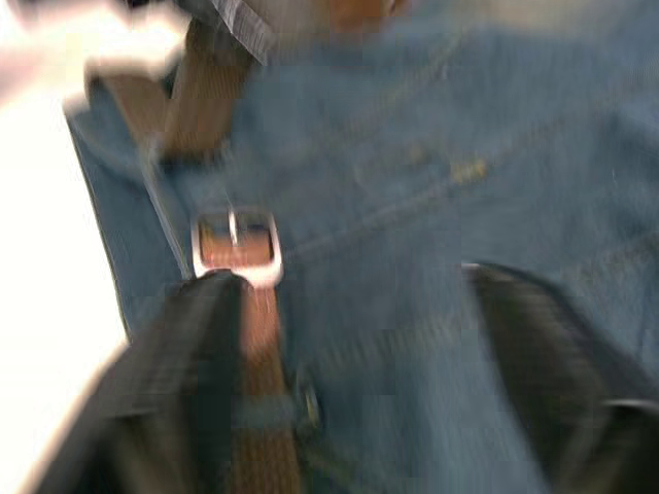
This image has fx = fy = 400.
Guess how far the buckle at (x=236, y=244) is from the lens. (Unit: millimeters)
198 mm.
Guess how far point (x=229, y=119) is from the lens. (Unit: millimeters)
246 mm.
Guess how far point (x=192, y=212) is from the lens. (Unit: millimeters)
229 mm.
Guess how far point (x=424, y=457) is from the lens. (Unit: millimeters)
162 mm.
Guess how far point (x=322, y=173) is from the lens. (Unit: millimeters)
237 mm.
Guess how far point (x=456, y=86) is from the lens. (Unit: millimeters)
256 mm.
